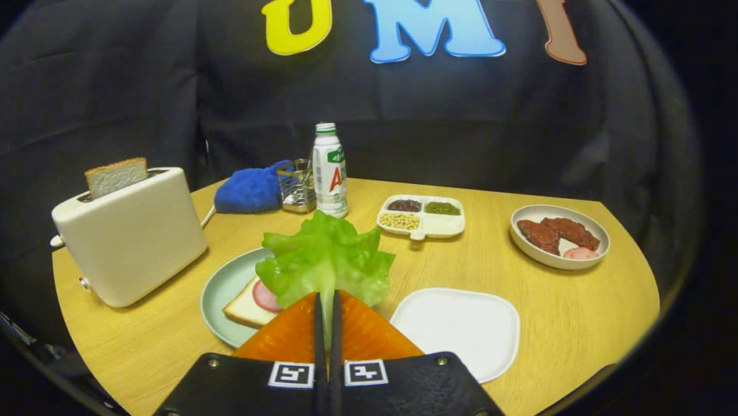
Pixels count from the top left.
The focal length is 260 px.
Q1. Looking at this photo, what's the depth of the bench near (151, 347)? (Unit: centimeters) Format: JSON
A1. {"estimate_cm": 17.2}

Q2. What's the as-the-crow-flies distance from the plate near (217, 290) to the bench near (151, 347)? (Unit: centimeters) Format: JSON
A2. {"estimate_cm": 13.6}

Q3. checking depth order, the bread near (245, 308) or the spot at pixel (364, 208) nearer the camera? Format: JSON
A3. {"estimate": "bread near (245, 308)"}

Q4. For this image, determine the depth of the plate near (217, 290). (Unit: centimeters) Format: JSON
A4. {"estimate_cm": 26.3}

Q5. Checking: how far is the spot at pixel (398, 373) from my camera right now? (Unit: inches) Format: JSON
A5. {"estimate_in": 2.6}

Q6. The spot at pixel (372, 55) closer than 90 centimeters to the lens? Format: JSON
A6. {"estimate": true}

